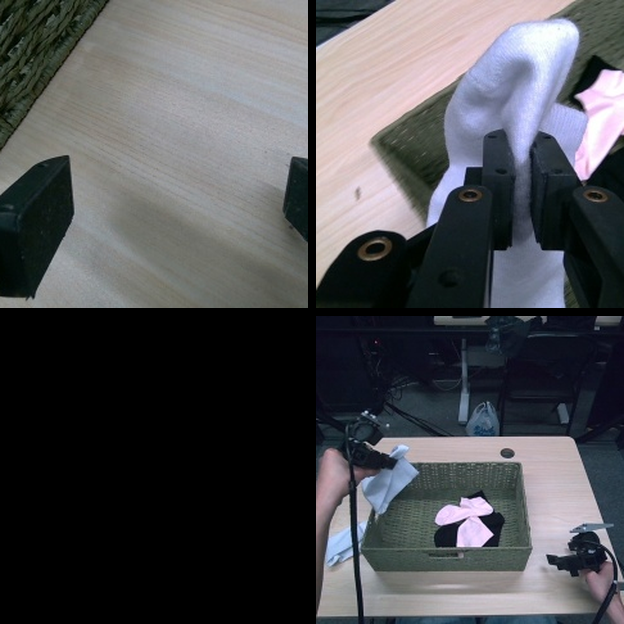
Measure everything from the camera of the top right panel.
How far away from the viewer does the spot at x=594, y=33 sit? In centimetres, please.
The camera is 33.7 cm from the spot at x=594, y=33.
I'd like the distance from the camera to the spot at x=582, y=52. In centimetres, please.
35.6 cm.
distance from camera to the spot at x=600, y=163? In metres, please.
Roughly 0.317 m from the viewpoint.
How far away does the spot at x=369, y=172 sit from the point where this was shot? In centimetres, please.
37.0 cm from the camera.
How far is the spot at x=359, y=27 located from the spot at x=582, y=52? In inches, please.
Approximately 13.1 in.
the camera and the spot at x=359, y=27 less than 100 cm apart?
Yes
